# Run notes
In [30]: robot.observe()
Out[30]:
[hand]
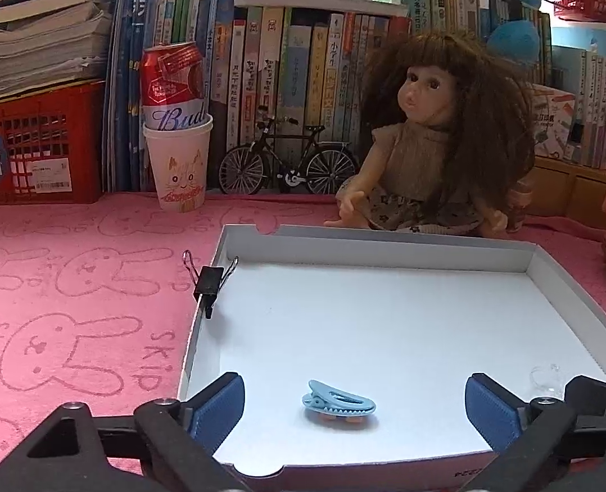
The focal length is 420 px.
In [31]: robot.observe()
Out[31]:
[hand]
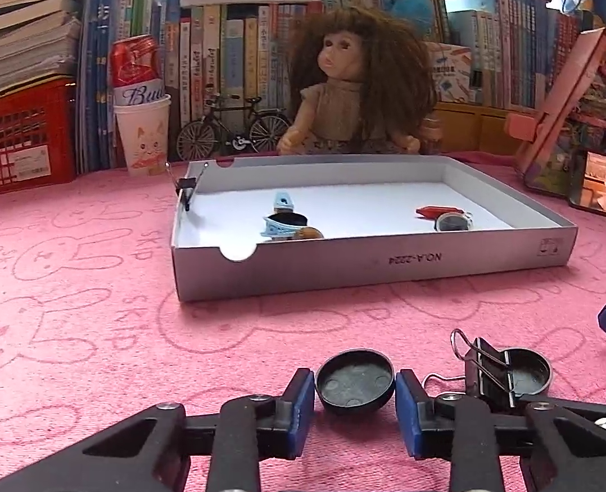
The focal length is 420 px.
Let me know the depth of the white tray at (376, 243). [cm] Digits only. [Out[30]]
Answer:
36.4
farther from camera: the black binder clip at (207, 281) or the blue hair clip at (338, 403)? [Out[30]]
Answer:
black binder clip
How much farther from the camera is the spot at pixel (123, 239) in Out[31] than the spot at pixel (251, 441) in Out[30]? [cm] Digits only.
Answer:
13.2
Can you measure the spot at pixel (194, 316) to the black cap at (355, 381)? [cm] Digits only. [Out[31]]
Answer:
10.9
